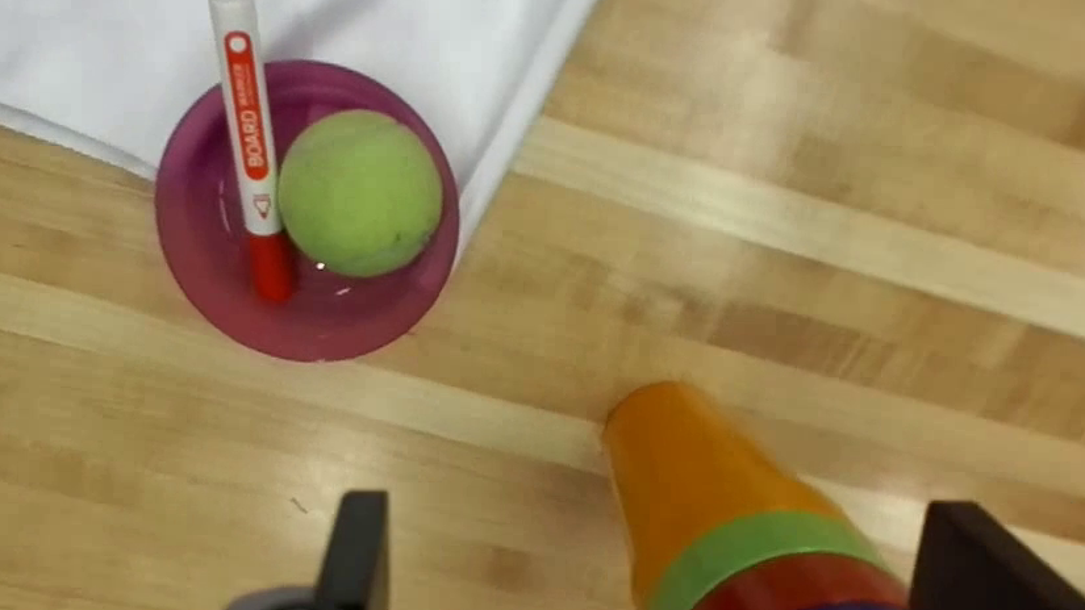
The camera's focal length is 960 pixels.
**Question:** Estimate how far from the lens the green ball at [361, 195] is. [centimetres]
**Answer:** Approximately 35.6 cm.

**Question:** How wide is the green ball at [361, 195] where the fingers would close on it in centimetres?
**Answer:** Looks like 6.2 cm.

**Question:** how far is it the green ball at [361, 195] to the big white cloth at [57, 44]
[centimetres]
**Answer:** Estimated: 14.8 cm.

